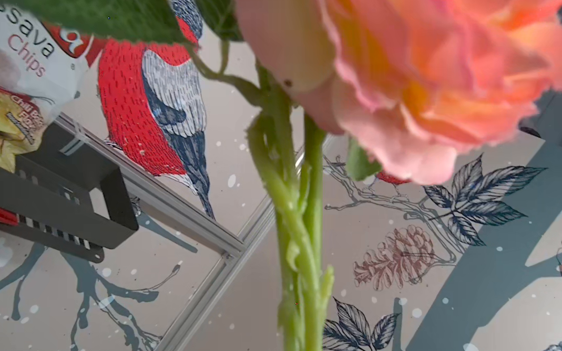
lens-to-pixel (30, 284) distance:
55.4 cm
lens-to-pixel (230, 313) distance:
80.1 cm
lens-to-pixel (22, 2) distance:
7.9 cm
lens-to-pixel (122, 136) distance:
57.1 cm
